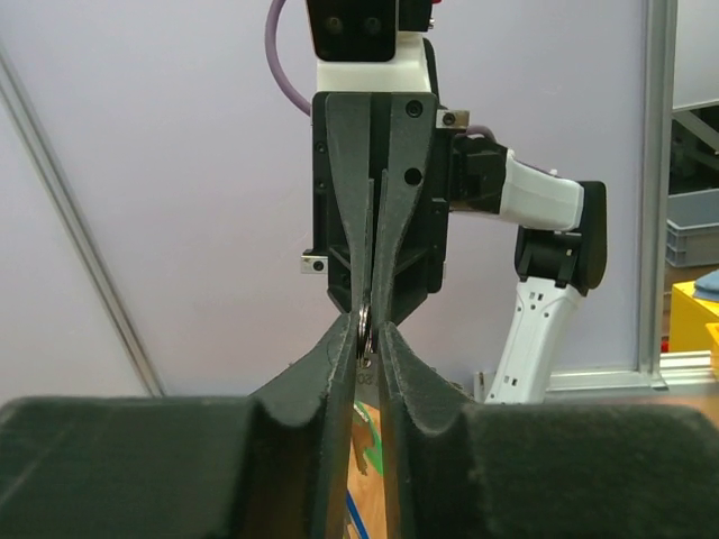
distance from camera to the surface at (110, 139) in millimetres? 786 mm
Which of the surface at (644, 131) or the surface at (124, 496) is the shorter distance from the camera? the surface at (124, 496)
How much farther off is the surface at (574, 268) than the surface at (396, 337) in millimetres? 373 mm
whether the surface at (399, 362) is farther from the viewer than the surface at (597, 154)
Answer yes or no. no
